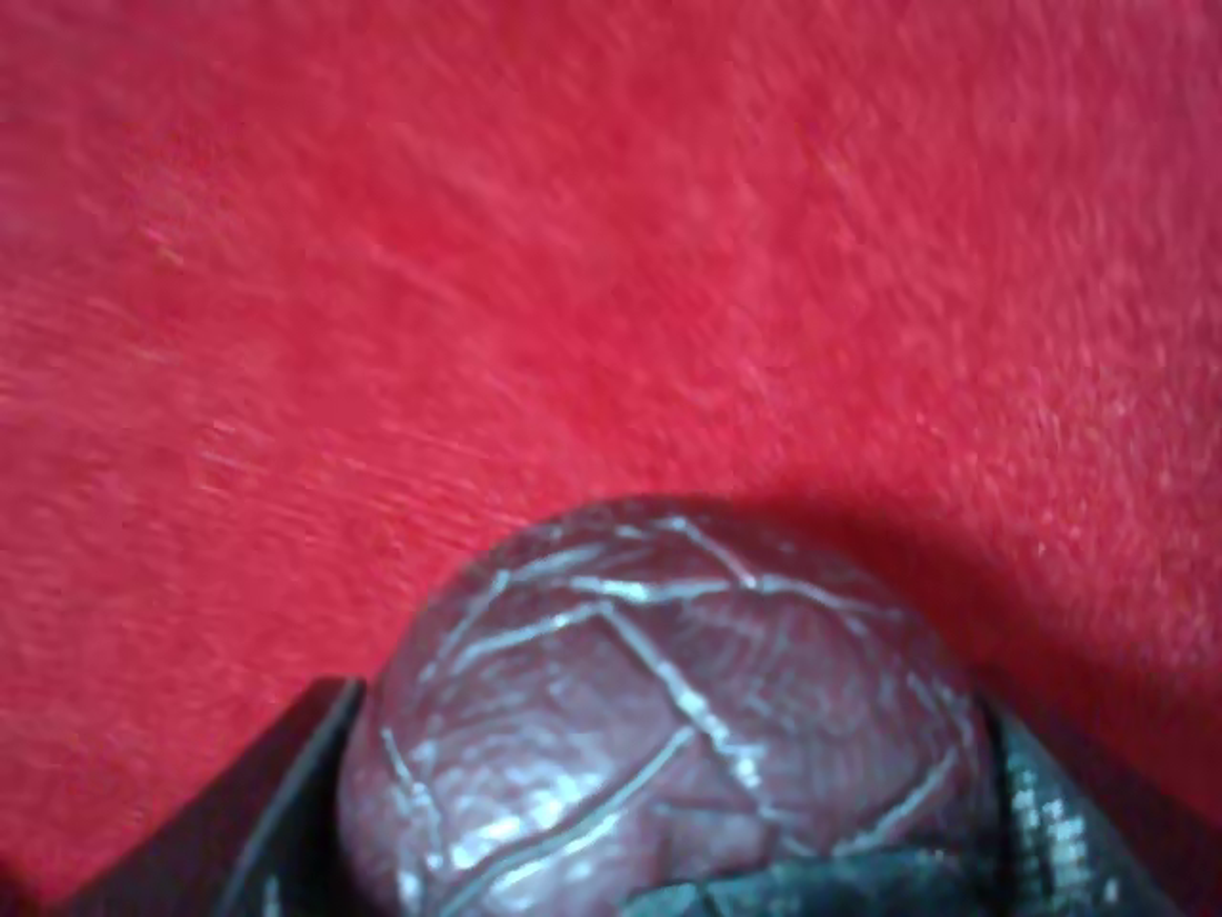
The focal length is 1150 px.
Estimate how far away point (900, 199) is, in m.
0.133
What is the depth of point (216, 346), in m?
0.146
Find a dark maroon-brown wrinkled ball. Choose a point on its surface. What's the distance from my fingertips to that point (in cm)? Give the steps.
Where the fingertips would meet: at (651, 760), depth ≈ 12.0 cm
Dark maroon-brown wrinkled ball: at (659, 692), depth ≈ 8.4 cm
Ahead = object depth − fingertip depth = 8.4 − 12.0 = -3.6 cm
Right of the fingertips ≈ -0.1 cm
Down from the fingertips ≈ -1.4 cm
Distance = √(ahead² + right² + down²) = √((-3.6)² + (-0.1)² + (-1.4)²) = 3.9 cm
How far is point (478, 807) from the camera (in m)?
0.081
